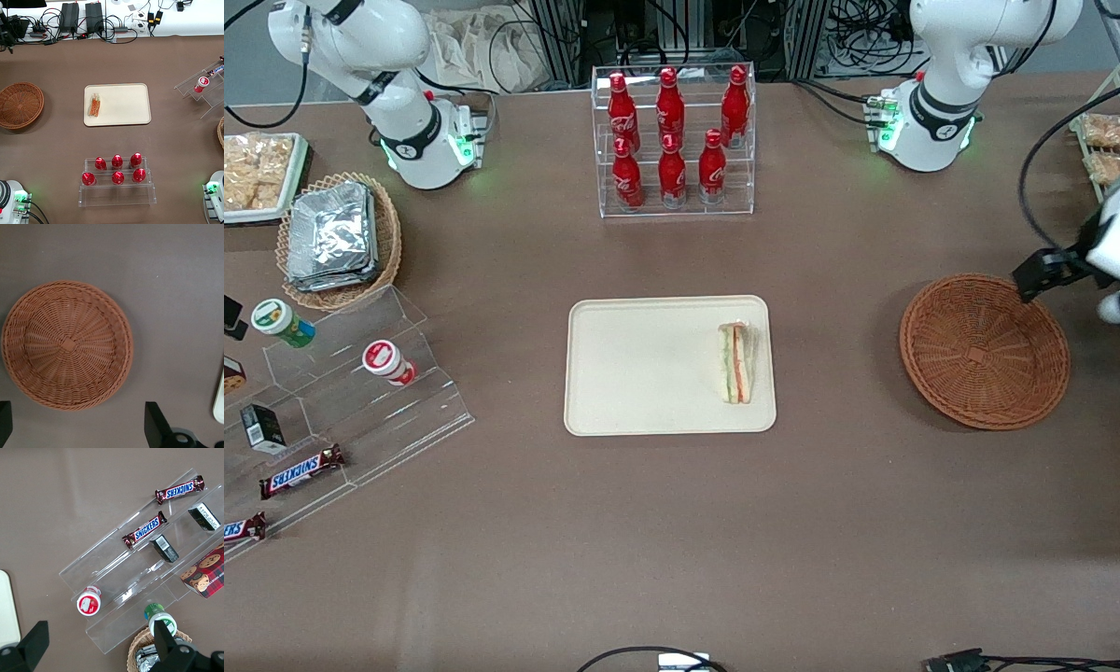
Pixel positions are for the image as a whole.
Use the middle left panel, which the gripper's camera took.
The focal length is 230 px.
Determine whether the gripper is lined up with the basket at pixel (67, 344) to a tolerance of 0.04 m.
no
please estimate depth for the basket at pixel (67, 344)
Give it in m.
0.541 m
